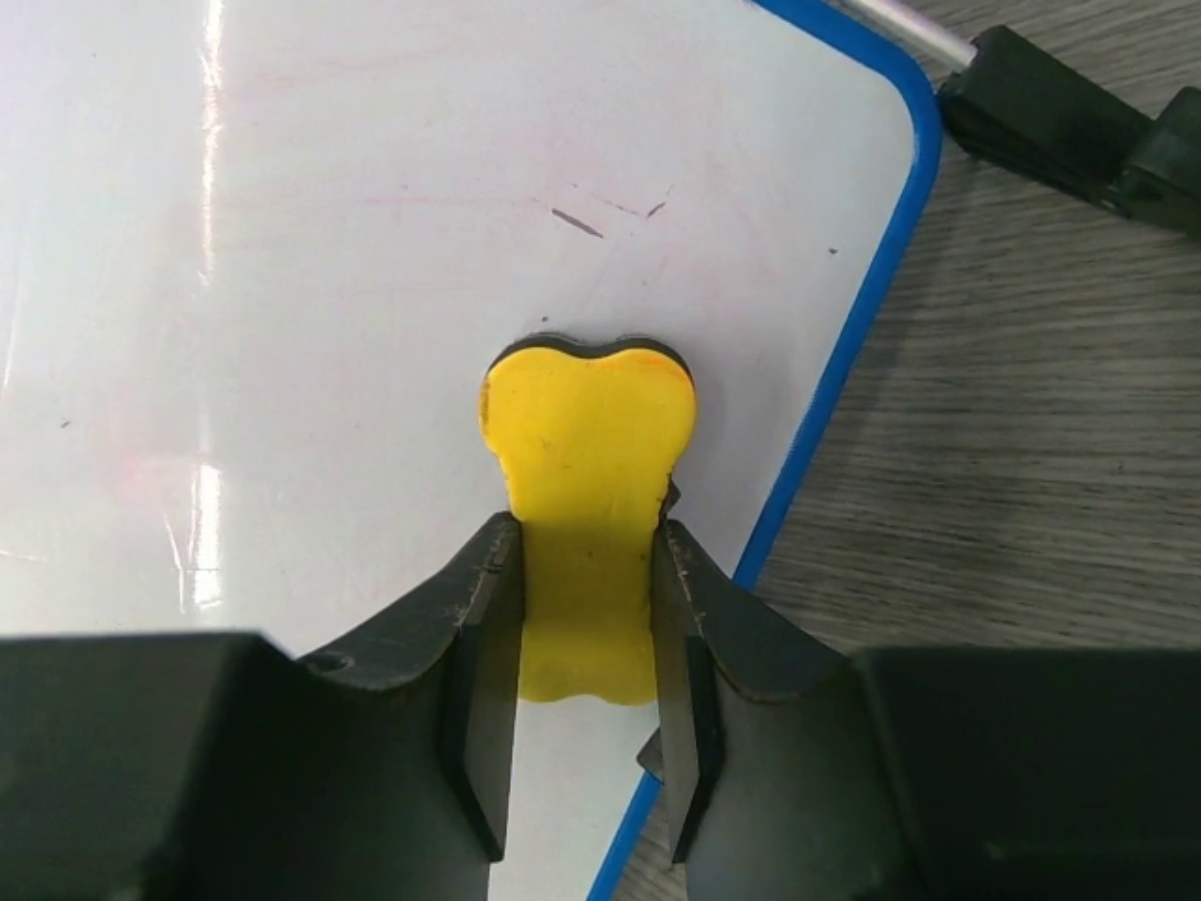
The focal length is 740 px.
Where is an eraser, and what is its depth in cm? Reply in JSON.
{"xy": [586, 423], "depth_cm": 12.9}
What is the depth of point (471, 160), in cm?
13.9
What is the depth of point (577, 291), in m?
0.144
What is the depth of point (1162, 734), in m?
0.032
